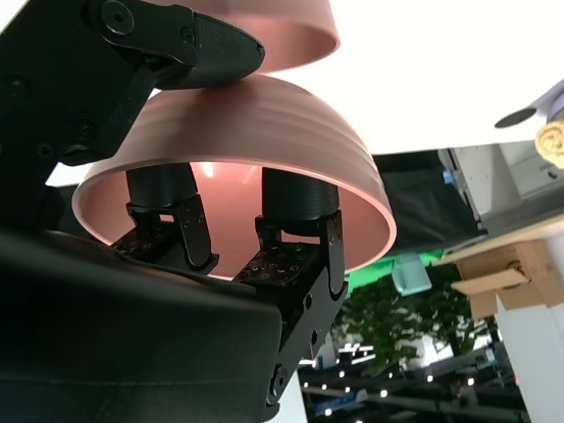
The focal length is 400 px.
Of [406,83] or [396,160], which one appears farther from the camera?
[396,160]

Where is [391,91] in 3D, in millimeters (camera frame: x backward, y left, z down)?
(-444, -122, -135)

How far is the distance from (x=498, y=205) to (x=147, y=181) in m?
2.359

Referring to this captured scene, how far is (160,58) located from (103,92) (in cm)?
1.9

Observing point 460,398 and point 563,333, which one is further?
point 460,398

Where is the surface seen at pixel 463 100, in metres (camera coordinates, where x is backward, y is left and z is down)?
(-0.486, -0.224, -0.138)

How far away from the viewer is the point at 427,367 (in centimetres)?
488.0

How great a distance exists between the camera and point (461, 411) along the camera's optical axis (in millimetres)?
4620

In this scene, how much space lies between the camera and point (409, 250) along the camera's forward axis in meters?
0.976

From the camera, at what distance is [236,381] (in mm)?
81

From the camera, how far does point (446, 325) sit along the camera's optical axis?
4.057 m

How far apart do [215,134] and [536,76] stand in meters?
0.495

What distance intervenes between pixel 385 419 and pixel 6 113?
5.573m

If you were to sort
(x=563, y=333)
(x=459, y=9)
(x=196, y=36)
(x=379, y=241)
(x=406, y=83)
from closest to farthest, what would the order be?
(x=196, y=36) < (x=379, y=241) < (x=459, y=9) < (x=406, y=83) < (x=563, y=333)

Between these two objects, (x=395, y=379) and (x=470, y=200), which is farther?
(x=395, y=379)

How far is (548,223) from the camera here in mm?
1793

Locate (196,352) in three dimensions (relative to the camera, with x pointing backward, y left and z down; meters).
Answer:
(-0.072, 0.015, 0.025)

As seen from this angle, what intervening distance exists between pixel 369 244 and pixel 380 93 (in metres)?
0.302

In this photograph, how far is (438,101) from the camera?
48.1 cm

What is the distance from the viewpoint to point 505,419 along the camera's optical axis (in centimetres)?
436.9

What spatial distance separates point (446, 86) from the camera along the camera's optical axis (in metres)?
0.450

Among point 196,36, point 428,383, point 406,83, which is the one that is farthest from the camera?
point 428,383

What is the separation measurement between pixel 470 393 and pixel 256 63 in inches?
214.38
